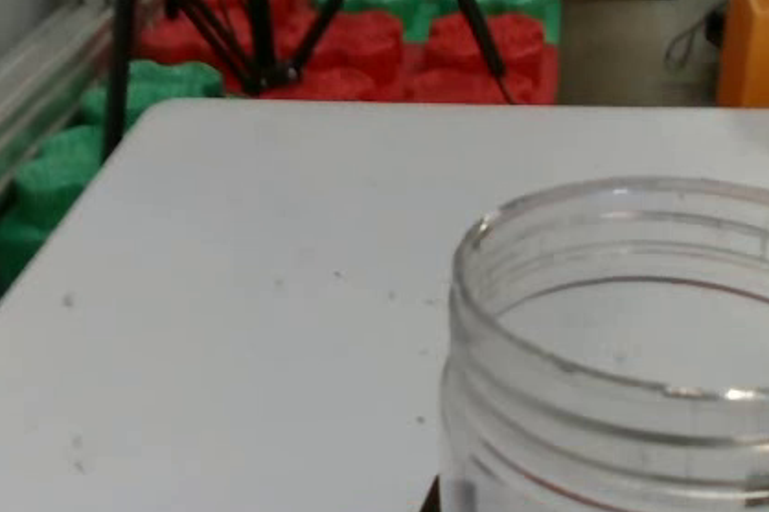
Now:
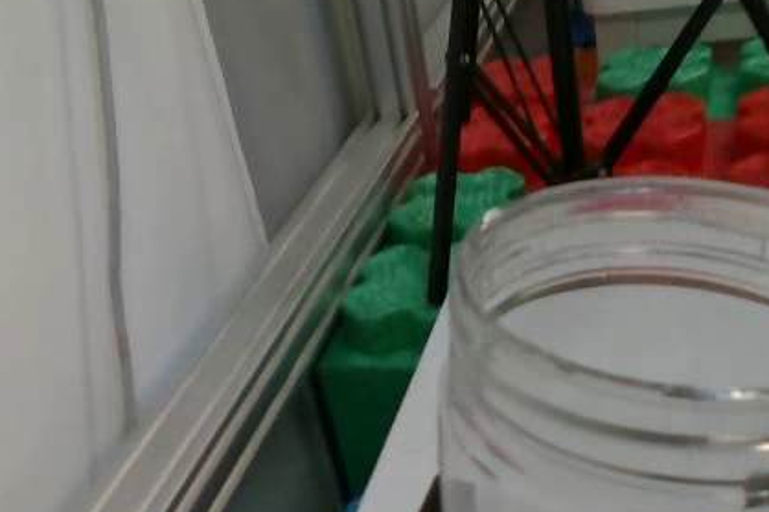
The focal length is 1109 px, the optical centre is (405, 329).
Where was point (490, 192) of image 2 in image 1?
[185, 85]
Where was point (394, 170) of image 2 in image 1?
[91, 54]
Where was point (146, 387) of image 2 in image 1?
out of view
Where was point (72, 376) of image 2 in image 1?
out of view
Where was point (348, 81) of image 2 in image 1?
out of view
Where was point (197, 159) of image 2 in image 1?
out of view
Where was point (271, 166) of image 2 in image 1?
out of view
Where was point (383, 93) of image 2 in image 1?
out of view
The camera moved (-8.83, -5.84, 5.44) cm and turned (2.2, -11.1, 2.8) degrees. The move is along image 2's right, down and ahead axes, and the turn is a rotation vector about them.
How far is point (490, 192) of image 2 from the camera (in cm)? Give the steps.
In image 1: (185, 85)
Lens distortion: small
Corrected for the turn = (185, 85) rotated by (-2.2, 11.1, -2.8) degrees = (393, 139)
Parallax in x = 393 - 490 = -97 px
Pixels from centre = 393 - 405 = -12 px
Depth = (focal length * move right - pixels from centre * move ahead) / parallax = (1109 * (-8.83) - (-12) * 5.44) / (-97) = (-9792.47 - (-65.28)) / (-97) = -9727.19 / (-97) = 100.3 cm
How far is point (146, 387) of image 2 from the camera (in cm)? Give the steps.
In image 1: out of view, so can't triangulate
Depth by eye: about 77.2 cm
